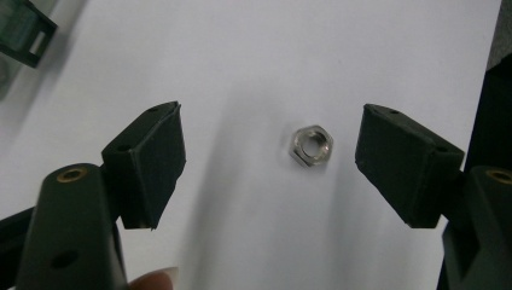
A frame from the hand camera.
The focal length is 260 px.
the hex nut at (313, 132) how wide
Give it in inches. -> ~0.9 in
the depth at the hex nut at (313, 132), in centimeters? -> ~14.4 cm
